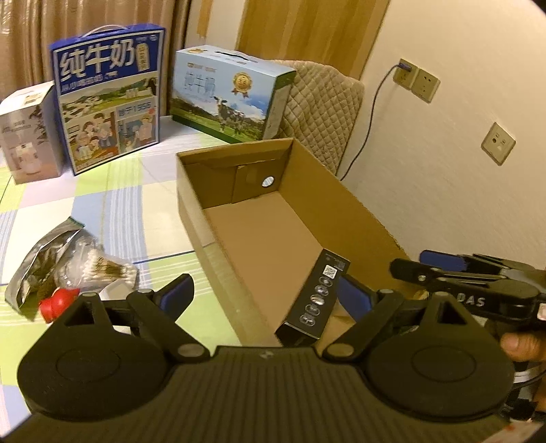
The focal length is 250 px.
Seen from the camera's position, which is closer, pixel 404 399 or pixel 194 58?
pixel 404 399

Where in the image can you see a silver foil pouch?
[38,266]

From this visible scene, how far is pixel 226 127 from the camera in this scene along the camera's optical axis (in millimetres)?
587

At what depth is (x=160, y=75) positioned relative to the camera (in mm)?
438

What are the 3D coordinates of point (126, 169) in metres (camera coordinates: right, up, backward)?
(-0.299, 0.101, -0.480)

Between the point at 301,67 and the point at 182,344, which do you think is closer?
the point at 182,344

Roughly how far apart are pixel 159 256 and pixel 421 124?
2.656 ft

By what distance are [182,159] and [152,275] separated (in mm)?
177

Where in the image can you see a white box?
(27, 133)

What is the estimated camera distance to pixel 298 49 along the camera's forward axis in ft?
2.150

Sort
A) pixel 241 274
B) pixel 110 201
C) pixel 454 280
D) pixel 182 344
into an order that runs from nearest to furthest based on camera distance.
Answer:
1. pixel 182 344
2. pixel 454 280
3. pixel 241 274
4. pixel 110 201

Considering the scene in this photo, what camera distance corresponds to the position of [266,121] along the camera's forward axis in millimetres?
552

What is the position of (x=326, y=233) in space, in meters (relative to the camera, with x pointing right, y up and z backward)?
(0.105, -0.030, -0.435)

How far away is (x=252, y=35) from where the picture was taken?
57.3 cm

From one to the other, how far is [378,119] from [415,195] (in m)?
0.306

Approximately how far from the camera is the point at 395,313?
3.08 inches

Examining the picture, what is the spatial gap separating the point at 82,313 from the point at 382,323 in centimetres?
10.6

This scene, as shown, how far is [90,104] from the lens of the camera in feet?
1.185

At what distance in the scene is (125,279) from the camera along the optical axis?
0.308m
